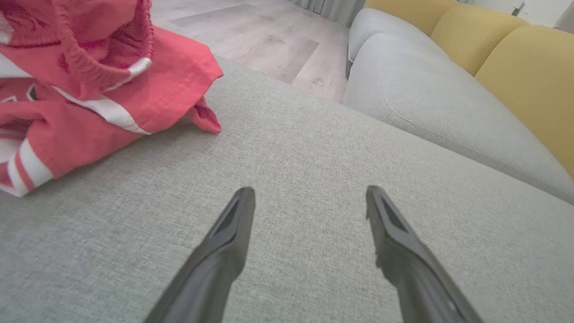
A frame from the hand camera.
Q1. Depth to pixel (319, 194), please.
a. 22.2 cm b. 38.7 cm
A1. a

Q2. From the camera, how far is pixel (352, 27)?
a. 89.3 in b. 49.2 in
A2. a

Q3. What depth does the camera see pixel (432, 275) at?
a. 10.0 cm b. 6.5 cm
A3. b

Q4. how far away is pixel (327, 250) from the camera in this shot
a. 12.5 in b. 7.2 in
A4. b

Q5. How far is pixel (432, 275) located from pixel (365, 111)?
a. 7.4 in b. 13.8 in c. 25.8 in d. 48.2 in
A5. c

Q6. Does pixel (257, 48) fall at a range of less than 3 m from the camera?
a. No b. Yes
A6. b

